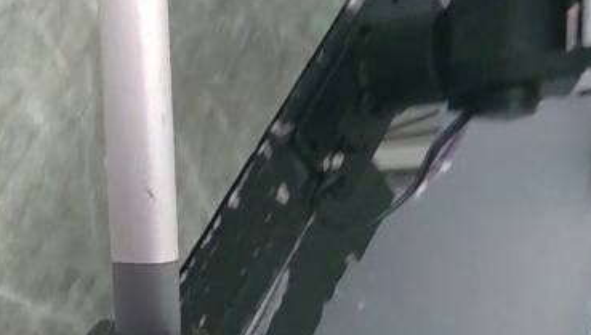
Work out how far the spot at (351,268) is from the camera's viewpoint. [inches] 19.6 in
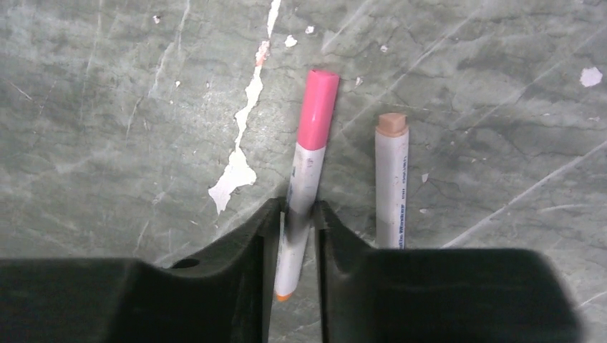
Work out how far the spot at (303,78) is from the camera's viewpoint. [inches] 4.9 in
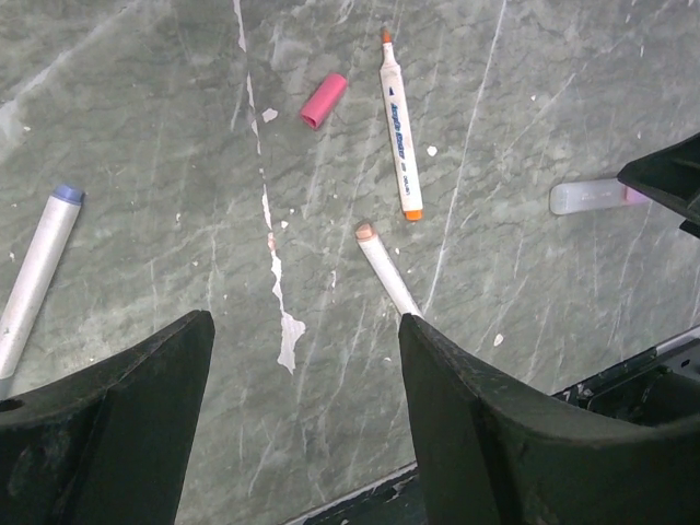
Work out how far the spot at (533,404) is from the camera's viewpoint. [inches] 3.1 in
